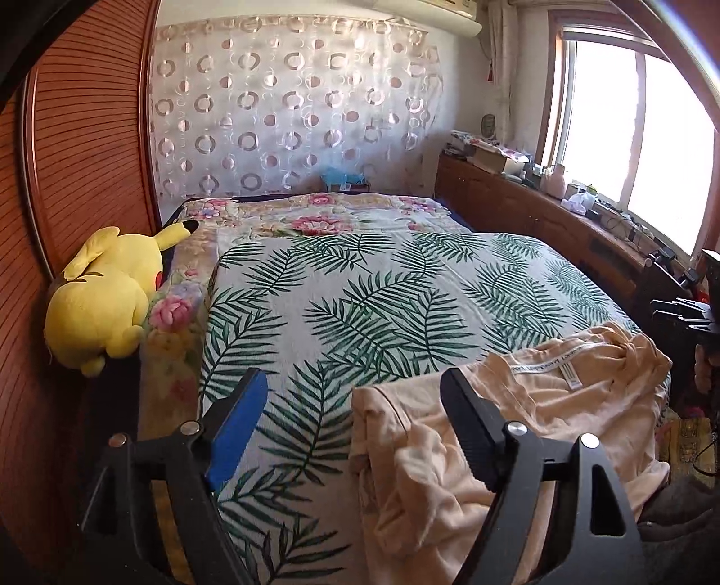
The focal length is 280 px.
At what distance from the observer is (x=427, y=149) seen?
1.997 meters

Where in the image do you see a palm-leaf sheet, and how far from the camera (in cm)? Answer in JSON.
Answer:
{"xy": [383, 293], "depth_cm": 31.4}

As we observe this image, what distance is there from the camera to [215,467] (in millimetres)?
60

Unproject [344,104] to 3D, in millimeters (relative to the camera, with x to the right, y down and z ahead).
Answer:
(-66, -1433, 1646)

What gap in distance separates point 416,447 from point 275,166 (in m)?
2.066

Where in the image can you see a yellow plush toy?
(104,302)

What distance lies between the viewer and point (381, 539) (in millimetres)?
105

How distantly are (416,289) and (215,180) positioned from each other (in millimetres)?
1953

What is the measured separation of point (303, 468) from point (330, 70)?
217.8cm

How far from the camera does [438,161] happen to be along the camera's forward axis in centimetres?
210.2

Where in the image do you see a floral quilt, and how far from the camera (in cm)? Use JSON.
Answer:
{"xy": [315, 216], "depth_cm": 119.4}

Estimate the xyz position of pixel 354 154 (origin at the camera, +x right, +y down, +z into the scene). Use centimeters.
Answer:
(0.9, -112.5, 191.6)

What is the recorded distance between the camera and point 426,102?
1.725 metres

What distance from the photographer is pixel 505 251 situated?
17.91 inches

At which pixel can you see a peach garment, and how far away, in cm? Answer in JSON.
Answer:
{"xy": [568, 409], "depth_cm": 17.6}

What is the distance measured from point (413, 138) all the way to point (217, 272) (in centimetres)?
211.7

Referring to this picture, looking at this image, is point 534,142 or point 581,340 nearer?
point 581,340

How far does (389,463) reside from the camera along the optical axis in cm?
13.7

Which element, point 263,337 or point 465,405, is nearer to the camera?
point 465,405

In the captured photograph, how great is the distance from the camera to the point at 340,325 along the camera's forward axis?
0.879ft

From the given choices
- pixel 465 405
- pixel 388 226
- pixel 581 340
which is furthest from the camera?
pixel 388 226
